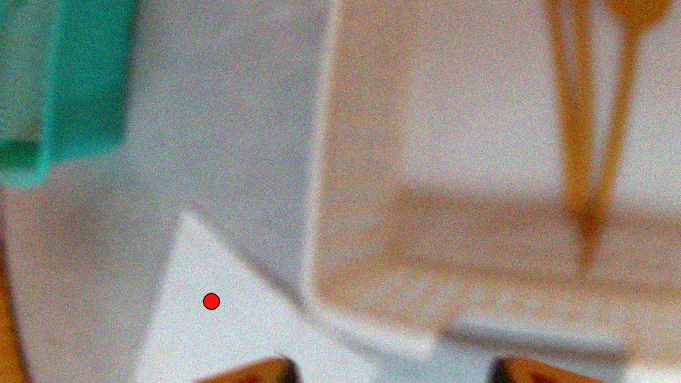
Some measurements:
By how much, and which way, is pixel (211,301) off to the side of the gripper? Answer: left 13.8cm
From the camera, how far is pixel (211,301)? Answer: 32.8cm
